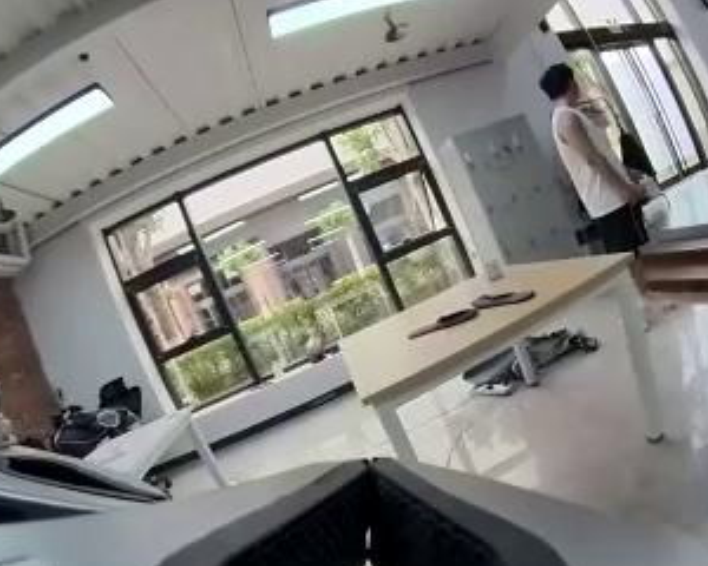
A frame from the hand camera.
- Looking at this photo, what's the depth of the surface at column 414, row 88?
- 340.3 cm
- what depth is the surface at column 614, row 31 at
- 384.0 cm
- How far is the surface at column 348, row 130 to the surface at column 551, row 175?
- 212.9 cm
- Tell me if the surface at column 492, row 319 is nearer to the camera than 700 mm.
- no
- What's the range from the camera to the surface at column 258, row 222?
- 352.7 cm
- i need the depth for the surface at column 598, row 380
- 156.4 cm
